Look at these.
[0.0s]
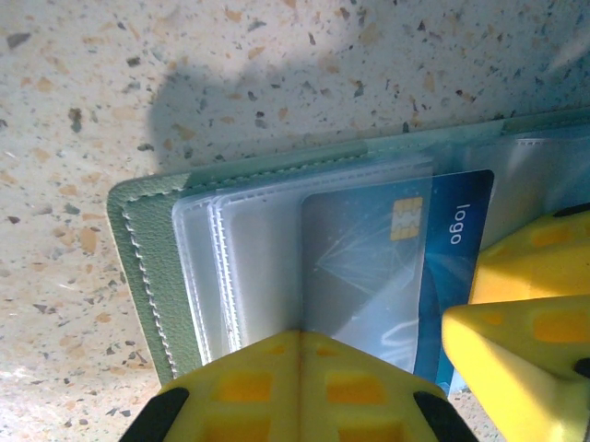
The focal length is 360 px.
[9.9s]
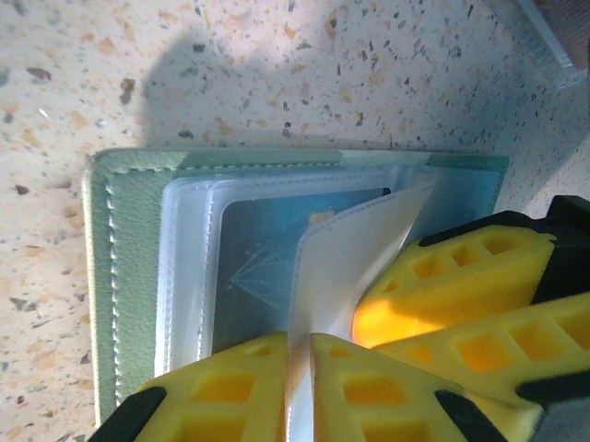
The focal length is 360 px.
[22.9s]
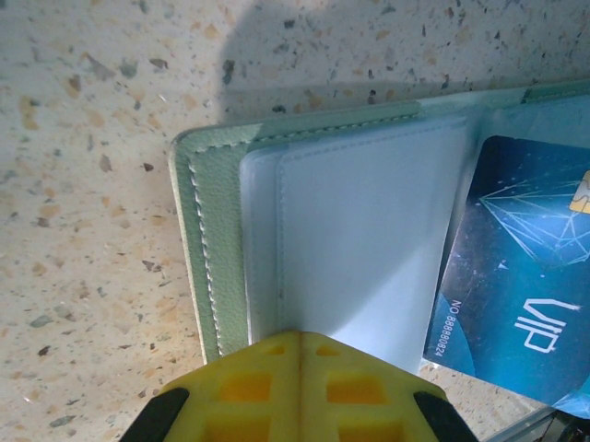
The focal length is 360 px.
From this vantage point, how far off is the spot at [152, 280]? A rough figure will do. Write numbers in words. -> Eight centimetres
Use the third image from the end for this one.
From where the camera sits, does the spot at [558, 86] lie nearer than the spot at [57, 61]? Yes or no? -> No
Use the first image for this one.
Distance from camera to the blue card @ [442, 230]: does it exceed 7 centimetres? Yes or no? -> Yes
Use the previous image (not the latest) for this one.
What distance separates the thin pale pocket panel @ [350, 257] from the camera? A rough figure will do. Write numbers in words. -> Ten centimetres
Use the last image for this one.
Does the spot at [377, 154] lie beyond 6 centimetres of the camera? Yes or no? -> Yes
